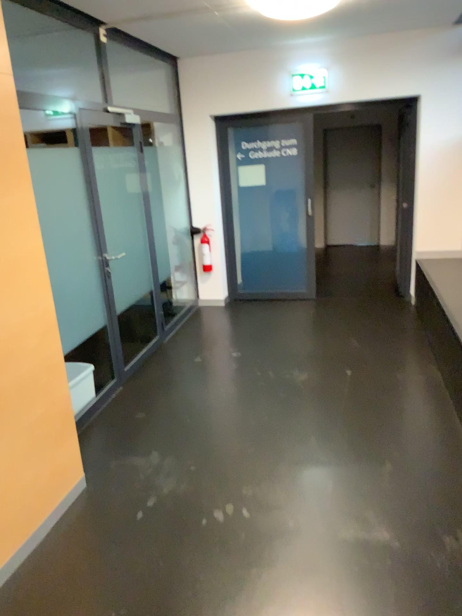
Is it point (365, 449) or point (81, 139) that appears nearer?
point (365, 449)

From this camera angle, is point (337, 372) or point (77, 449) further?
point (337, 372)

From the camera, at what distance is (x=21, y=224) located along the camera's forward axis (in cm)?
221

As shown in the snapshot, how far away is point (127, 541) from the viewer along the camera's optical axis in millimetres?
2293

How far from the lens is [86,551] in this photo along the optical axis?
7.38 feet

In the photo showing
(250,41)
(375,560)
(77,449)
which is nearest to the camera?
(375,560)

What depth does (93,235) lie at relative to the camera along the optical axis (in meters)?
3.57

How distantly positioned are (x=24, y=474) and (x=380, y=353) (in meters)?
2.91

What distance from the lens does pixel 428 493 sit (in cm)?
250

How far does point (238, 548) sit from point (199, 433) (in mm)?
1023

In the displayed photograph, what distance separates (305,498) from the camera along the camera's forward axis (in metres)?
2.50

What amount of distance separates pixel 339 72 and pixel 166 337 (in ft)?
9.70

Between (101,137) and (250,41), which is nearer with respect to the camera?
(101,137)

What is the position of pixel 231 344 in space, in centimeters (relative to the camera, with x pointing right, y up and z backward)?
(1, -39, -465)

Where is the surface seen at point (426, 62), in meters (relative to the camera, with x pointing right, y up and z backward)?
(1.70, 2.07, -4.42)

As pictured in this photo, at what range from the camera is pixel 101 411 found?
3523 millimetres

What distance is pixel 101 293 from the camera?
3668 mm

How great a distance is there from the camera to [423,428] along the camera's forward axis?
120 inches

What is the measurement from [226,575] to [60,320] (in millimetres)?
3388

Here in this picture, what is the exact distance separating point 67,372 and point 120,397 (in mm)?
519

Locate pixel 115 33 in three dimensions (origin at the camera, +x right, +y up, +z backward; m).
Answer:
(-0.90, 2.11, -4.01)

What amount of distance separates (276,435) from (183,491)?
2.34 feet

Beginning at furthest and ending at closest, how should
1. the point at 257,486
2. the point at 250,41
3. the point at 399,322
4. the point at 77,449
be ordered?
1. the point at 399,322
2. the point at 250,41
3. the point at 77,449
4. the point at 257,486
